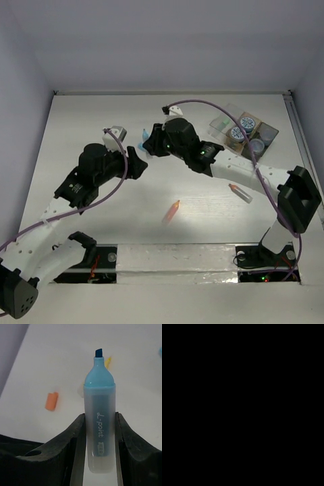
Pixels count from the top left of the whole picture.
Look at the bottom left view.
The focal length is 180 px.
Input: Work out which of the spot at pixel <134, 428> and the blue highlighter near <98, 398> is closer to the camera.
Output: The blue highlighter near <98, 398> is closest.
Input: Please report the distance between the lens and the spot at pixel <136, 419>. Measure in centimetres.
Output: About 32.9 cm.
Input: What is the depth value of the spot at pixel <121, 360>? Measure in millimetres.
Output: 362 mm from the camera.
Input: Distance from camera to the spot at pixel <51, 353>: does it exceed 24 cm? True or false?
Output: True
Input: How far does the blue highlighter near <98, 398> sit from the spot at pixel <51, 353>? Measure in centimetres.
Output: Straight line: 38.8 cm.
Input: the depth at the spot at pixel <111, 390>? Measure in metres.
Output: Estimated at 0.133 m.
